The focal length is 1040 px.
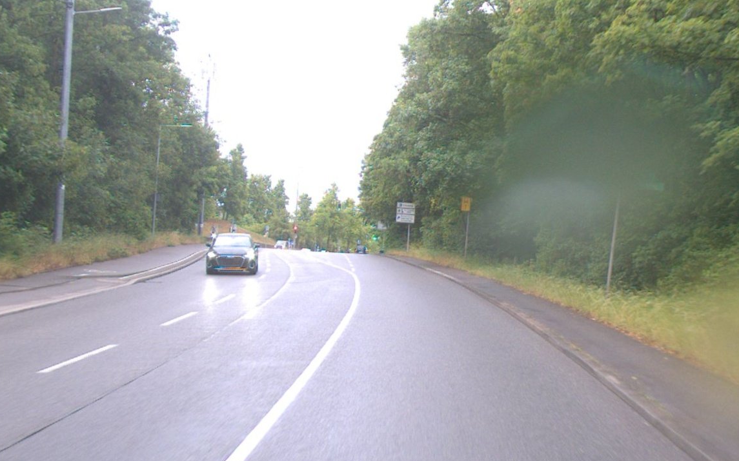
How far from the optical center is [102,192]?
4488 centimetres

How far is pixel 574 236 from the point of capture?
2991 centimetres

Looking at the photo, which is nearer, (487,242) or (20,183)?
(20,183)

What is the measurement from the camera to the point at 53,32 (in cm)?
4682

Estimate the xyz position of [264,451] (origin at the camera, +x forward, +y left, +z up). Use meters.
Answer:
(7.62, 0.75, -1.52)

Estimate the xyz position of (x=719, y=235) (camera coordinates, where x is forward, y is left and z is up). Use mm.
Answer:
(23004, -7938, -105)

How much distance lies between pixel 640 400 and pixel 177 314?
1224 cm

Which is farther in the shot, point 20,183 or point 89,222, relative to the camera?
point 89,222

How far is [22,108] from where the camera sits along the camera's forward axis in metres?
34.4

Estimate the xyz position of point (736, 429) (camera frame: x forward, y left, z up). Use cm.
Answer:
(787, -285, -148)

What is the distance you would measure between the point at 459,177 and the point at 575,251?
17.2m

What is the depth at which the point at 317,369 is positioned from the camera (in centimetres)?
1214

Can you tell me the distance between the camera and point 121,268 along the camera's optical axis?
38275 mm

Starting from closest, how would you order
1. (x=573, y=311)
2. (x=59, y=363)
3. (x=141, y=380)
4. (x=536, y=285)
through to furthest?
(x=141, y=380)
(x=59, y=363)
(x=573, y=311)
(x=536, y=285)

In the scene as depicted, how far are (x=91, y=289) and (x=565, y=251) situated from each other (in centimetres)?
1396

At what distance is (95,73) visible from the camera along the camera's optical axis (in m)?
58.3

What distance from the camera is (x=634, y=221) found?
977 inches

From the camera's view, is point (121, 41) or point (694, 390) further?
point (121, 41)

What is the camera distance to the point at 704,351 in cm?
1229

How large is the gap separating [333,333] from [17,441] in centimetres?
902

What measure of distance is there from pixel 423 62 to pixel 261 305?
131 ft

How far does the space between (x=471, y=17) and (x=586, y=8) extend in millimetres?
26341

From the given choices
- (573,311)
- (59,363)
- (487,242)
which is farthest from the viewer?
(487,242)
